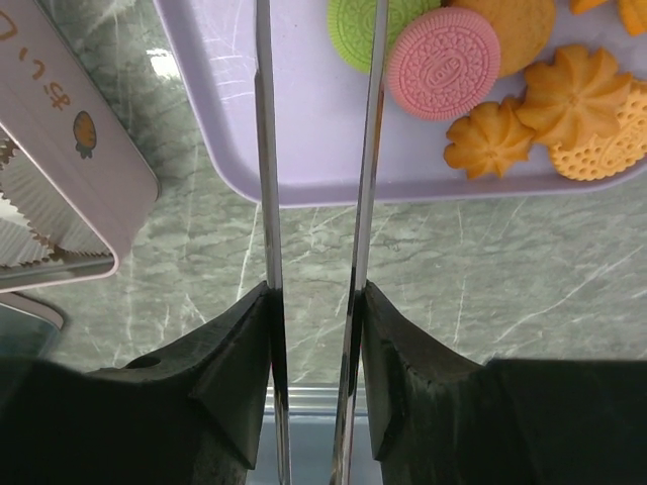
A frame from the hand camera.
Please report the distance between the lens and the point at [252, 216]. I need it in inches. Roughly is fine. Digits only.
10
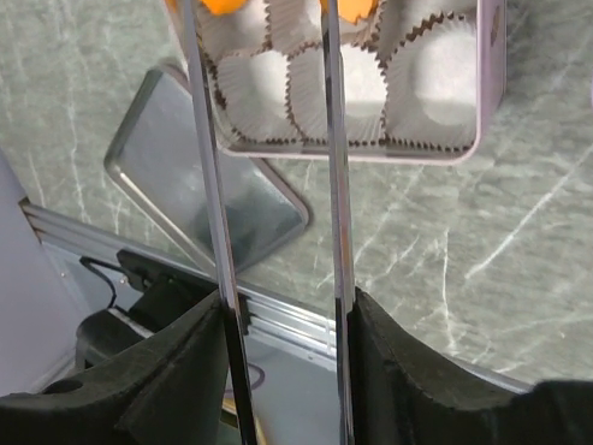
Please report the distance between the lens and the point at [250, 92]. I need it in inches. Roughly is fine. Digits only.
13
